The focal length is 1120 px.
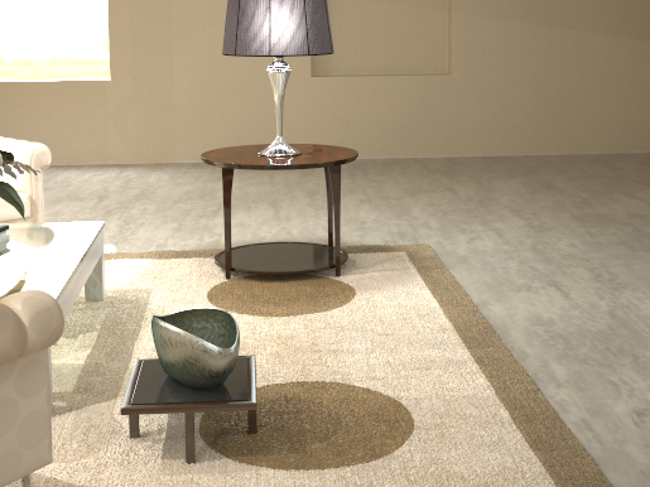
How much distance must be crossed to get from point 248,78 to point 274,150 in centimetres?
341

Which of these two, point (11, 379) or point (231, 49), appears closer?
point (11, 379)

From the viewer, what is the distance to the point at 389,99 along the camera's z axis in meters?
8.11

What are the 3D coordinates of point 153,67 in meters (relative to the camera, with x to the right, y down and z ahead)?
(-1.23, -1.26, 7.94)

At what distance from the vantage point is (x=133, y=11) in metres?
7.85

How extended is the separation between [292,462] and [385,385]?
61 cm

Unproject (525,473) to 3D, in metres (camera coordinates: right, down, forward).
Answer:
(0.49, 0.55, 2.78)

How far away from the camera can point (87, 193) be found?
6.85m

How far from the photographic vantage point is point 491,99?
8168 millimetres

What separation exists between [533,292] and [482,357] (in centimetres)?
90

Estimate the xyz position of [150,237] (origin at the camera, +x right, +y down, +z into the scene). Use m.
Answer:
(-0.86, -0.03, 5.57)

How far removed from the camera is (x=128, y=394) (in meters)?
2.92

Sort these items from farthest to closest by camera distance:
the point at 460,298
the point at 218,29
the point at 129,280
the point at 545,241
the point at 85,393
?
the point at 218,29, the point at 545,241, the point at 129,280, the point at 460,298, the point at 85,393

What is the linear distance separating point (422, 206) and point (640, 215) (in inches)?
46.8

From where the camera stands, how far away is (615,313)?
13.7 feet

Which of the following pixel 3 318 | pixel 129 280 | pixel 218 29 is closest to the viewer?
pixel 3 318

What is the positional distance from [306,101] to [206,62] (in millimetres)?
774

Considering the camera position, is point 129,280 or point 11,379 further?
point 129,280

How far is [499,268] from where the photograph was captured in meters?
4.87

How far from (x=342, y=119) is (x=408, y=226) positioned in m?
2.51

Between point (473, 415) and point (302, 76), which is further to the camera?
point (302, 76)

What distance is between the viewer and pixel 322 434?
119 inches

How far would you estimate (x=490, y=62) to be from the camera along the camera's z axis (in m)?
8.11
